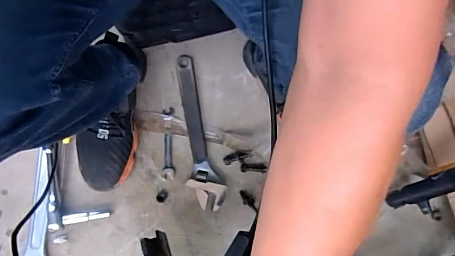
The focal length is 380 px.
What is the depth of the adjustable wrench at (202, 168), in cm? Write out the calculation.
Opposite edges: (177, 58), (217, 211)
Physical span across the line of sight ≈ 29.9 cm
Span in the image = √((217 − 177)² + (211 − 58)²) = 158 px
Distance = focal length × physical span ÷ span in the image = 380 × 29.9 ÷ 158 = 71.9 cm
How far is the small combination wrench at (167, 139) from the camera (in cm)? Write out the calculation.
Opposite edges: (168, 108), (169, 179)
Physical span across the line of sight ≈ 13.5 cm
Span in the image = √((169 − 168)² + (179 − 108)²) = 71 px
Distance = focal length × physical span ÷ span in the image = 380 × 13.5 ÷ 71 = 72.3 cm
